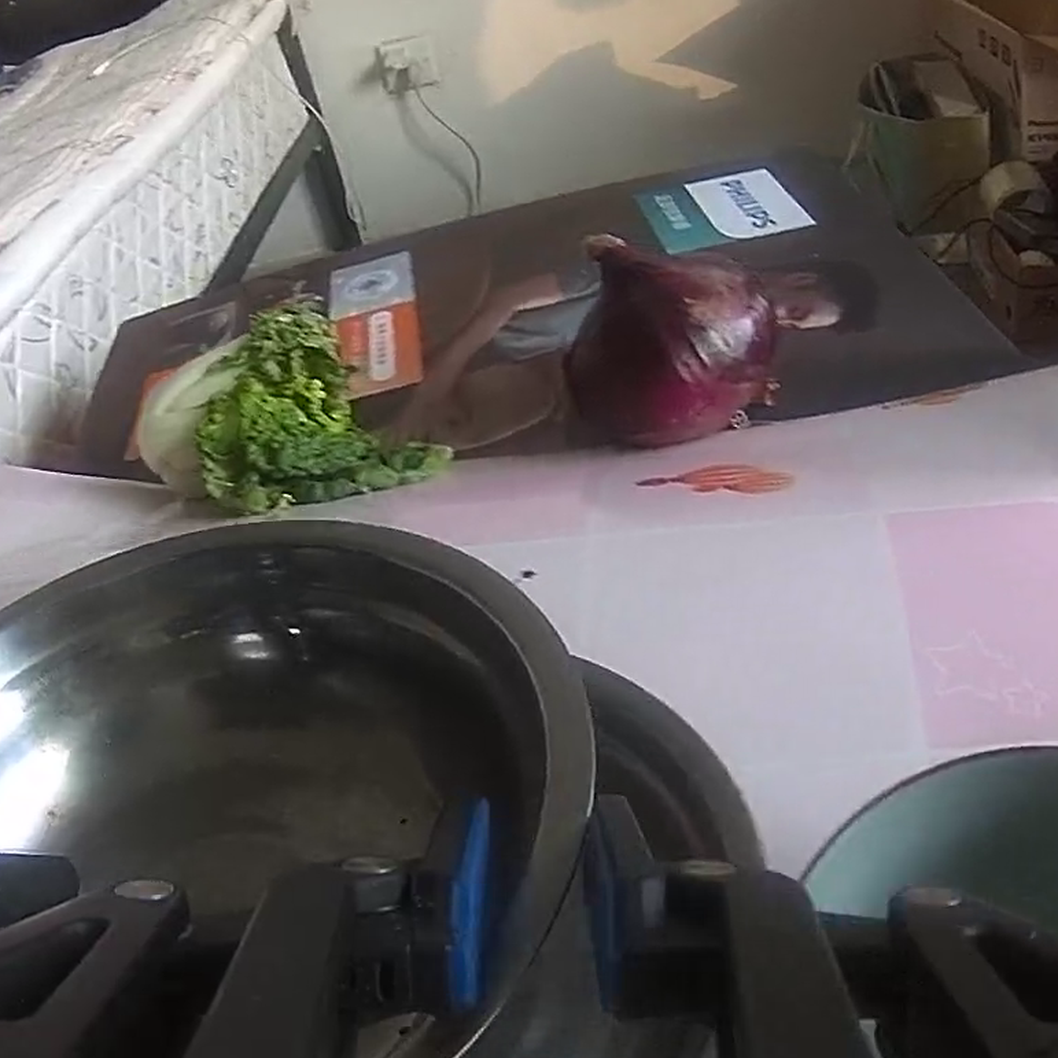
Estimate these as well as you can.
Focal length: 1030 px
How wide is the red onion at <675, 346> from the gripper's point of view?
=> 86 millimetres
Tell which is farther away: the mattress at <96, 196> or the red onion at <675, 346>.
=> the mattress
